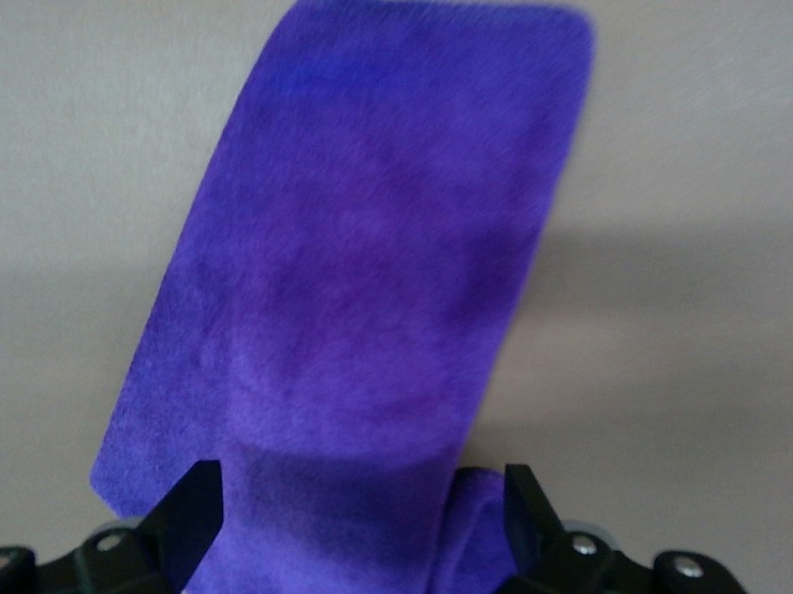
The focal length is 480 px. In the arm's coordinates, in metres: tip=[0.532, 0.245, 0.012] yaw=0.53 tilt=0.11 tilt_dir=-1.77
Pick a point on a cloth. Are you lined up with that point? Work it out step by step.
Cloth: at (326, 327)
Spot straight below the gripper: (368, 473)
Error right in the image ~ -0.012 m
Error up in the image ~ 0.051 m
Image right, in the arm's axes = (cos(yaw), sin(yaw)) = (cos(0.53), sin(0.53)) = (0.863, 0.506)
Image up, in the arm's axes = (-sin(yaw), cos(yaw)) = (-0.506, 0.863)
Move = error right * image right + error up * image up = -0.012 * (0.863, 0.506) + 0.051 * (-0.506, 0.863) = (-0.036, 0.038) m
New position = tip + move = (0.532, 0.245) + (-0.036, 0.038) = (0.496, 0.283) m
Distance to move = sqrt((-0.036)**2 + 0.038**2) = 0.052 m
Lined up (within 0.02 m)? 0.052 >= 0.02, so no
